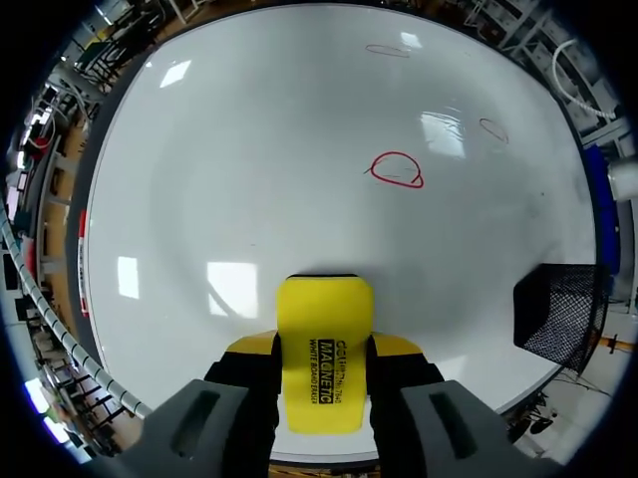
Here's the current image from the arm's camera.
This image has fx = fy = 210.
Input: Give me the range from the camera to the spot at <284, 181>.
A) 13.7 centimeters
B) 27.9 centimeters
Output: A
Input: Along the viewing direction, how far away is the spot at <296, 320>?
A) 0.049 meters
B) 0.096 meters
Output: B
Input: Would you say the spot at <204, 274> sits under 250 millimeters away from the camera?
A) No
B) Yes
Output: B
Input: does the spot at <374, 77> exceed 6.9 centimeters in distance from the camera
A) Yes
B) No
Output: A
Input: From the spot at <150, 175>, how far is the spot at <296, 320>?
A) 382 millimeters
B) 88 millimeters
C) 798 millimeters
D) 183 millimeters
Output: D
